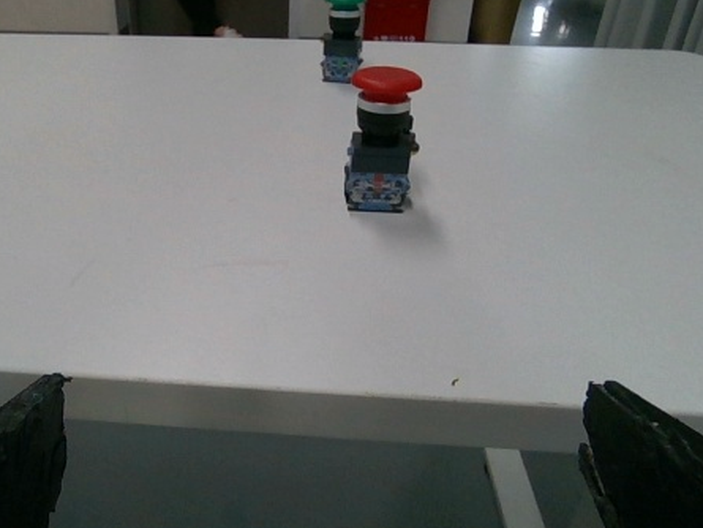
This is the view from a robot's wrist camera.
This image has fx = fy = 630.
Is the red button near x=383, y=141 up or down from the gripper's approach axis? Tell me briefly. Shift down.
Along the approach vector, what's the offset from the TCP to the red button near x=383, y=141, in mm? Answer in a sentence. The approach depth from the fingertips to the red button near x=383, y=141 is about 244 mm.
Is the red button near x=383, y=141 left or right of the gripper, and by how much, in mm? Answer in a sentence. Measured sideways from the fingers, the position of the red button near x=383, y=141 is 54 mm to the right.
